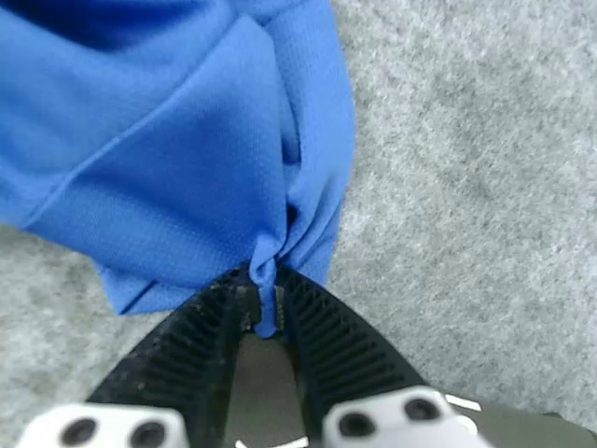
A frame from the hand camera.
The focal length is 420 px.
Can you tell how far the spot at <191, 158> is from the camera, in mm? 109 millimeters
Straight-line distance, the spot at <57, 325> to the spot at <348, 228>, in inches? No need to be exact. 3 inches
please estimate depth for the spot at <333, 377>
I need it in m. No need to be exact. 0.09 meters
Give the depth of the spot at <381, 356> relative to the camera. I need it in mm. 92 millimeters
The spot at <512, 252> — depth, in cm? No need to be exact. 15 centimeters
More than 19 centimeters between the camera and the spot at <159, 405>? no
